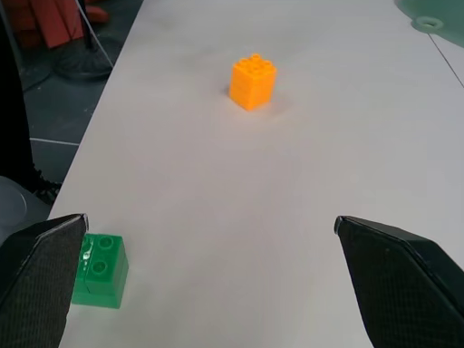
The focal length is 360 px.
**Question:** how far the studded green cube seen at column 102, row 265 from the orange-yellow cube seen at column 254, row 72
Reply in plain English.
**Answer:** Taking depth into account, the studded green cube seen at column 102, row 265 and the orange-yellow cube seen at column 254, row 72 are 236 millimeters apart.

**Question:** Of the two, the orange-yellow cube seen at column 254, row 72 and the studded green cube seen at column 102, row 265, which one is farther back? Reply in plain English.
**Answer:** Of the orange-yellow cube seen at column 254, row 72 and the studded green cube seen at column 102, row 265, the one farther from the camera is the orange-yellow cube.

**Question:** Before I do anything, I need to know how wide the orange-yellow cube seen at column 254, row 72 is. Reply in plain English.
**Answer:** For the orange-yellow cube seen at column 254, row 72, the width is 43 millimeters.

